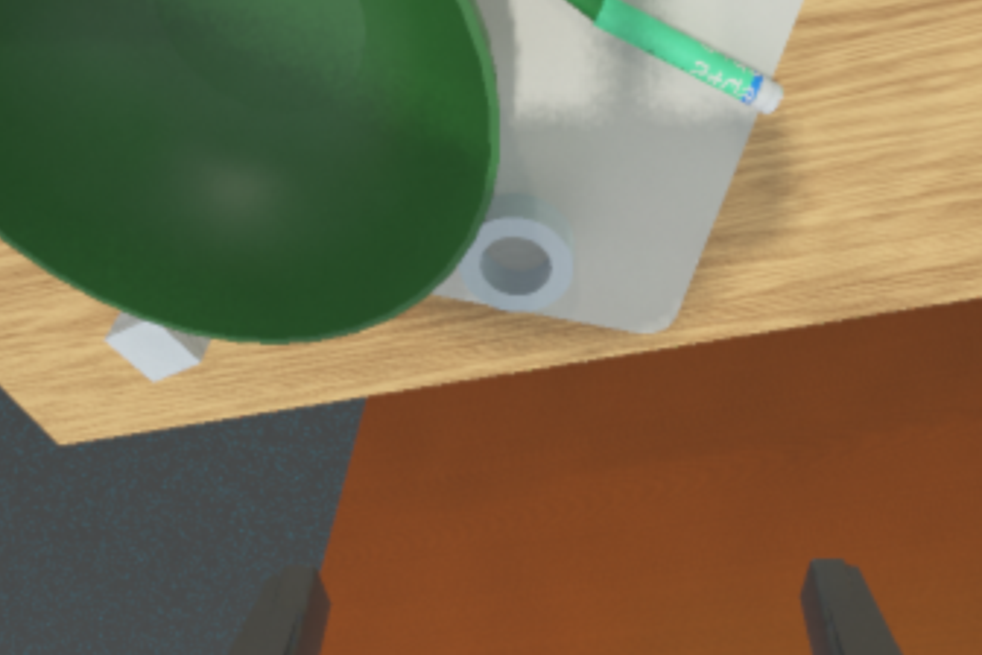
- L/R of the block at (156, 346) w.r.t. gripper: Left.
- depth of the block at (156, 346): 40.2 cm.
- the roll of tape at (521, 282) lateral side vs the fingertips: Left.
